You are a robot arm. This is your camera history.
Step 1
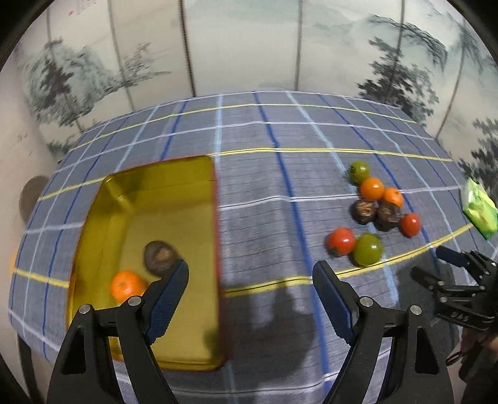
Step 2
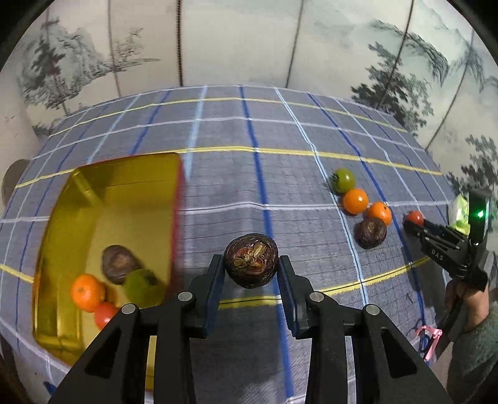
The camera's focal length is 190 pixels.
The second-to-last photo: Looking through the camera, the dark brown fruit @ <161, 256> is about 18 centimeters away.
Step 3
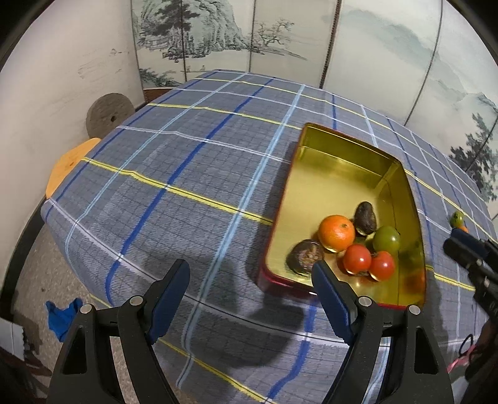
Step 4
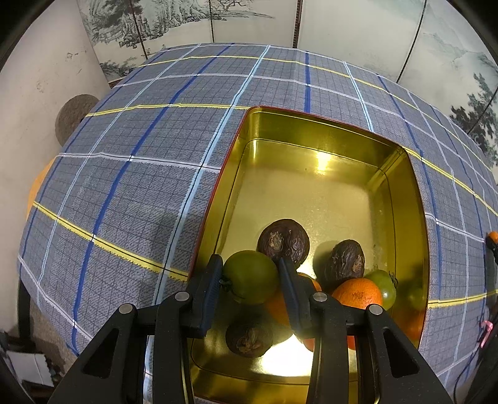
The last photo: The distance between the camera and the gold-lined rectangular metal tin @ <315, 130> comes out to 17 centimeters.
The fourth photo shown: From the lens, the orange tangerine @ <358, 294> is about 10 centimeters away.
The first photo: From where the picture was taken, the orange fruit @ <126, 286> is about 15 centimeters away.
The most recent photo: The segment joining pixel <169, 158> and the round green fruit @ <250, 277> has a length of 17 centimeters.
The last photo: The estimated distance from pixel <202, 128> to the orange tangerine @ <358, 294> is 23 centimeters.
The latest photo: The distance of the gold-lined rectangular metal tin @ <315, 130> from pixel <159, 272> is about 20 centimeters.
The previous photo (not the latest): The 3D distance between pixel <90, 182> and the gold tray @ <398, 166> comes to 50 centimeters.
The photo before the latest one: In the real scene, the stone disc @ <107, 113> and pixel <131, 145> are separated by 129 centimeters, point to point.
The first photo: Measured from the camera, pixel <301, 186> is 27 centimeters away.
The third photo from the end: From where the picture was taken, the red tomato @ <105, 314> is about 12 centimeters away.
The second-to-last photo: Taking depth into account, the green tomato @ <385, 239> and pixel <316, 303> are 11 centimeters apart.
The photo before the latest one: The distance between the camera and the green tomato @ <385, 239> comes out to 17 centimeters.
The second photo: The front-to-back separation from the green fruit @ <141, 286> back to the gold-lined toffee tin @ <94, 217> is 6 centimeters.
